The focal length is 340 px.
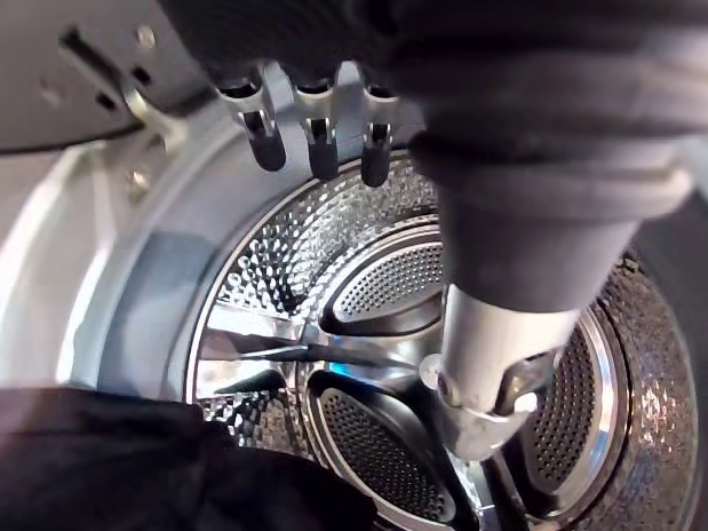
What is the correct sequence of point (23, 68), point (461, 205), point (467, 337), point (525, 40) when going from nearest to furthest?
point (525, 40)
point (461, 205)
point (467, 337)
point (23, 68)

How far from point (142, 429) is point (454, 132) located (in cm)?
17.1

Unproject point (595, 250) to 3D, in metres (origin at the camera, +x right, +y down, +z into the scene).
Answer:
(0.043, -0.003, 0.061)

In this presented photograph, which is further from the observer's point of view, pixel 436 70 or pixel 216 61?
pixel 216 61

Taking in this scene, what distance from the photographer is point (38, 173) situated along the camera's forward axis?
17.0cm

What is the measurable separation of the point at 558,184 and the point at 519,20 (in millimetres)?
22

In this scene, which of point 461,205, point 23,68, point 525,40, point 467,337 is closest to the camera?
point 525,40

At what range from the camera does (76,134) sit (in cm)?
15.7

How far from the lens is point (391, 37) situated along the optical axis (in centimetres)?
5.5

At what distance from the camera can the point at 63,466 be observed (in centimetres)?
13.3

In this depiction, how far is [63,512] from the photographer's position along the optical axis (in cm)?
12.2

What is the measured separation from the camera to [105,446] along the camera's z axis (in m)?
0.143

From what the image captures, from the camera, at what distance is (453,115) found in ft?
0.183

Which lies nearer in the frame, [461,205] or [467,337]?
[461,205]

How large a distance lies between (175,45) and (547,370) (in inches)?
6.85

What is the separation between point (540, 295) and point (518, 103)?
41 millimetres

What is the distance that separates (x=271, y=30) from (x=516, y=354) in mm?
87

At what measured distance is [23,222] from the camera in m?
0.171

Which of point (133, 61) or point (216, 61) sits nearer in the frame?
point (216, 61)

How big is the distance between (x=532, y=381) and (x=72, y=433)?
0.176 meters

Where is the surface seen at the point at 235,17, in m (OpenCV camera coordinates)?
(-0.022, -0.047, 0.067)

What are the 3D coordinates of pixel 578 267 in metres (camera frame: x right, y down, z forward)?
(0.042, 0.000, 0.064)

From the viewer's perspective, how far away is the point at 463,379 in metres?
0.096
